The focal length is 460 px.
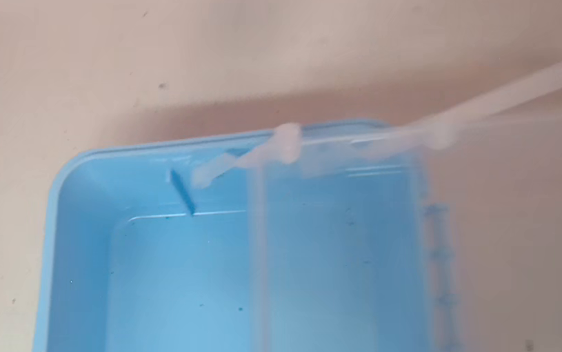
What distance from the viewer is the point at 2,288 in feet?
0.838

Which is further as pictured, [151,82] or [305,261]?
[151,82]

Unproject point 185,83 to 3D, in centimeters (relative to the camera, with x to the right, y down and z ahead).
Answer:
(-6.2, -5.6, 30.3)

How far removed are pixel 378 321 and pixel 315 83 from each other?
12.9 centimetres

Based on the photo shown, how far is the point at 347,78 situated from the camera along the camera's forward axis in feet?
0.984

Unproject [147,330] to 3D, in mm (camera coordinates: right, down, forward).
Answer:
(-72, 80, 245)

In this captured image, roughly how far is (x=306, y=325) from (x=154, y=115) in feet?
0.492

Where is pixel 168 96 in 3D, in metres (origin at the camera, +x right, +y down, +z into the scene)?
(-0.072, -0.048, 0.301)

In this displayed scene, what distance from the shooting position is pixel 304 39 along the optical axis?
311 mm

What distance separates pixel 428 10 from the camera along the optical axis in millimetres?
313

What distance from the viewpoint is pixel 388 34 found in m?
0.309

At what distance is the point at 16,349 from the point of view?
24.2cm

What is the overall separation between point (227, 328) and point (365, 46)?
0.169 metres

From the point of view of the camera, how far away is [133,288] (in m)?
0.253

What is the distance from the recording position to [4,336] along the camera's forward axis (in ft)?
0.803

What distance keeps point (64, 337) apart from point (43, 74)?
201 millimetres

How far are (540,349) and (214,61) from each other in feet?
0.705

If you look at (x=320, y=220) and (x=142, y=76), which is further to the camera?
(x=142, y=76)

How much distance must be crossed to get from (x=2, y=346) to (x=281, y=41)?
0.813 feet

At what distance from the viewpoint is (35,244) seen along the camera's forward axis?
26.6 cm
